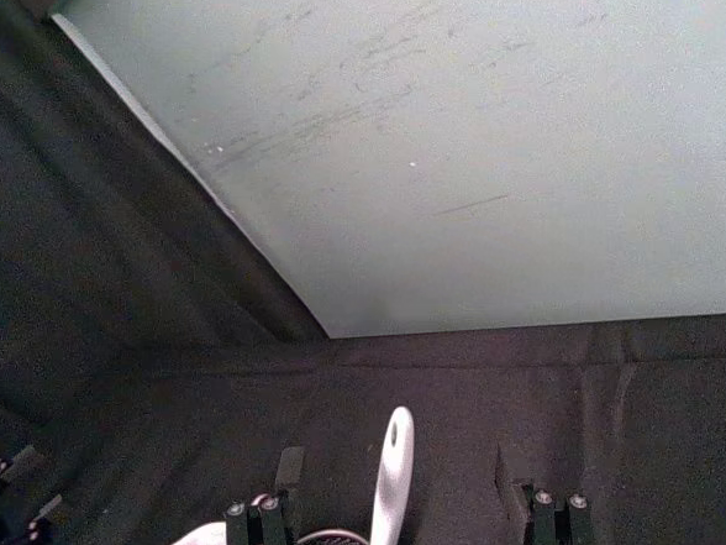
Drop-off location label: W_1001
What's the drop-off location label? W_1001
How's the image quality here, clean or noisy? Grainy and a bit soft
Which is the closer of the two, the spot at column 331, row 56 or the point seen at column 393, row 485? point seen at column 393, row 485
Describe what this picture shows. A scuffed grey-white flat surface sits against dark fabric, with a light-coloured handle with a hole near its end sticking up at the bottom between black gripper parts.
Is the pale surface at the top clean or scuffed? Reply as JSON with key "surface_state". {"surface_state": "scuffed"}
